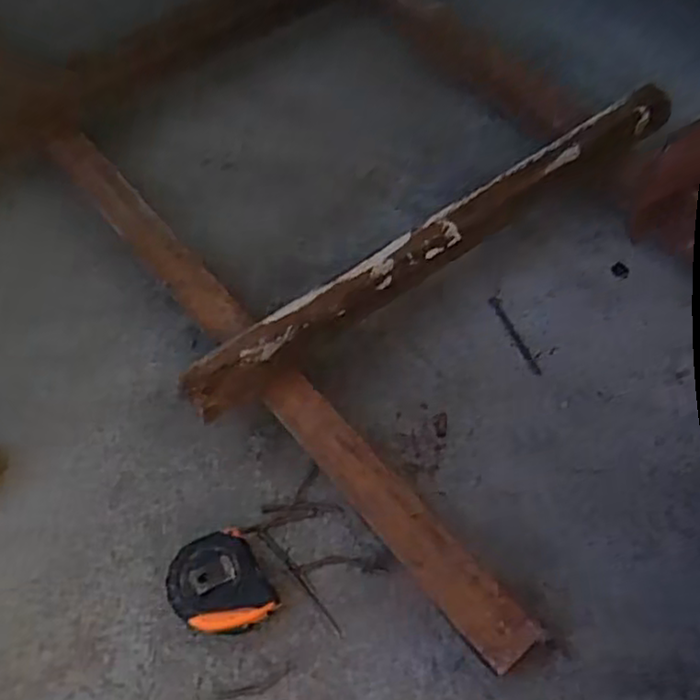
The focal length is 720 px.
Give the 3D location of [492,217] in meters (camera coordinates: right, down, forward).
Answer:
(0.152, -0.142, 0.773)

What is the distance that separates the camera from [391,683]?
23.77 inches

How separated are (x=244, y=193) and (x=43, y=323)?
0.27 meters

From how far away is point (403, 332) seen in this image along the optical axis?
2.537 feet

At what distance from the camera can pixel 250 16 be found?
914mm

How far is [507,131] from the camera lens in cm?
96.6

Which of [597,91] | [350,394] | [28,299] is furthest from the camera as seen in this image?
[597,91]

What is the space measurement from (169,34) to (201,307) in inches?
13.72

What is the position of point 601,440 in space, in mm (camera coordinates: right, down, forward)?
(242, 87, 699)

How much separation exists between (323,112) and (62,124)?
1.046 feet

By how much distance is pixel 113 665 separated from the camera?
62.3cm

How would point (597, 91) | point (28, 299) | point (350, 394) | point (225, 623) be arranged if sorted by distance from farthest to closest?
1. point (597, 91)
2. point (28, 299)
3. point (350, 394)
4. point (225, 623)

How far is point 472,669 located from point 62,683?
1.140 ft

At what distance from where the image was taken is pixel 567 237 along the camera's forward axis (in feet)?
2.68

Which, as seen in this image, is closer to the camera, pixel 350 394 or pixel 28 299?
pixel 350 394

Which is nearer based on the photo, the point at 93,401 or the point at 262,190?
the point at 93,401

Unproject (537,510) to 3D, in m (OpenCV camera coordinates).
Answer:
(0.175, 0.149, 0.675)

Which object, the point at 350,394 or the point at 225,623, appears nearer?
the point at 225,623

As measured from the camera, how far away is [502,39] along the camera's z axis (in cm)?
100.6

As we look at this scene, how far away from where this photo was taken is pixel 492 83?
0.98m

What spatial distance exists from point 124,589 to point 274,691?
0.16 m

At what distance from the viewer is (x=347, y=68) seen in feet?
3.01
